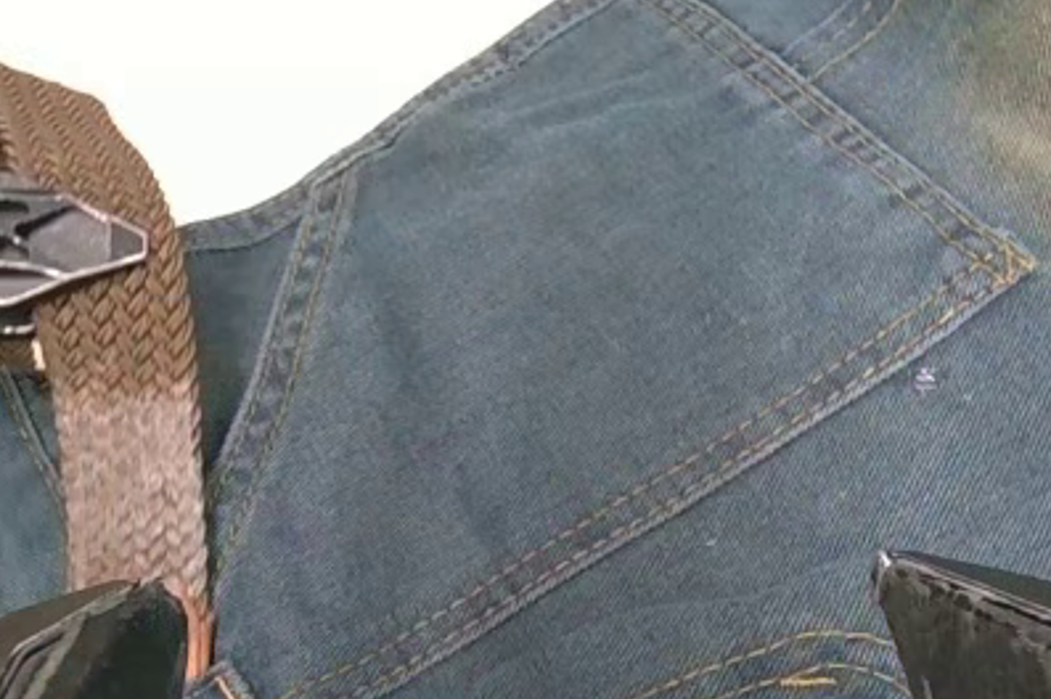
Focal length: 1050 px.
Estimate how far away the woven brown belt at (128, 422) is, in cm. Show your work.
True span ≈ 14.7 cm
Edges: (3, 66), (211, 656)
Span in pixels = √((211 − 3)² + (656 − 66)²) = 626 px
Distance from the camera = focal length × true span ÷ span in pixels = 1050 × 14.7 ÷ 626 = 24.7 cm
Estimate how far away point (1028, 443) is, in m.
0.220
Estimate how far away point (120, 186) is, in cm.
24.1
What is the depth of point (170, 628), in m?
0.096
